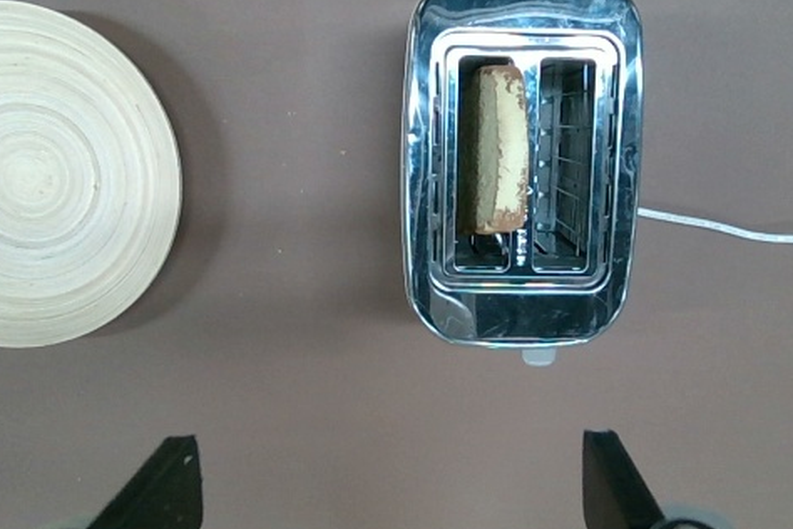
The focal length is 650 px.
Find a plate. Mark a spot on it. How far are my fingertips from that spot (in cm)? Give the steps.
Where the fingertips would meet: at (392, 444), depth ~ 16.4 cm
Plate: at (39, 181), depth ~ 58.7 cm
Forward = object depth - fingertip depth = 58.7 - 16.4 = 42.3 cm
Right of the fingertips ~ -35.1 cm
Down from the fingertips ~ -8.4 cm
Total distance = sqrt(forward**2 + right**2 + down**2) = sqrt(42.3**2 + (-35.1)**2 + (-8.4)**2) = 55.6 cm
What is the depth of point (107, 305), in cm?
58.1
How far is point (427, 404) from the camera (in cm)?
62.9
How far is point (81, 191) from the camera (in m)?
0.587
